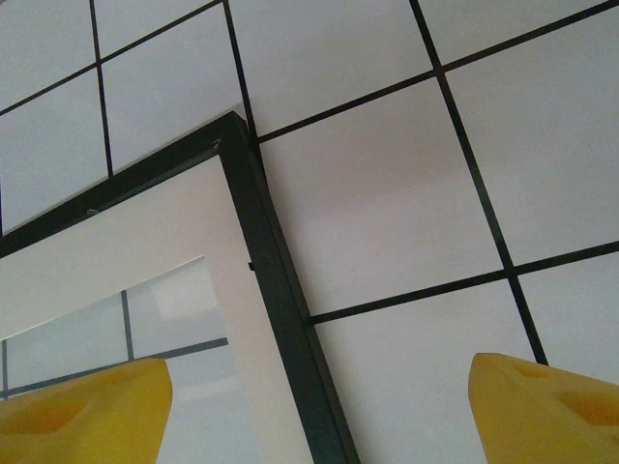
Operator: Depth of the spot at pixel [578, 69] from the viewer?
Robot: 0.164m
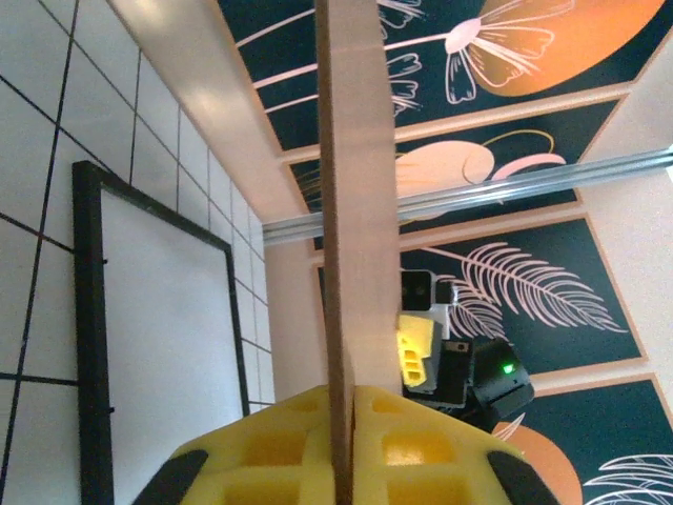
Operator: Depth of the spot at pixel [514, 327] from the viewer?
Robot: 0.861m
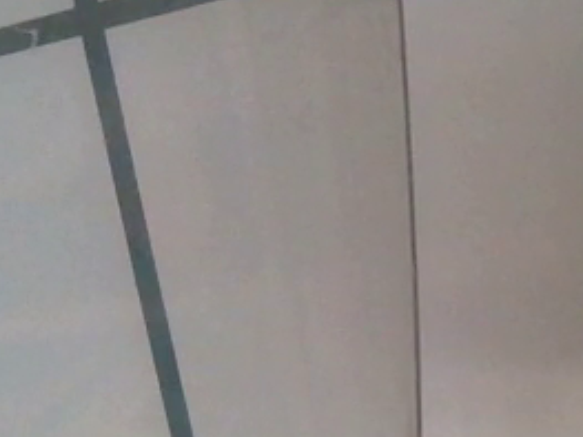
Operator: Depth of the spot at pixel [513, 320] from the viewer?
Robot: 0.120m
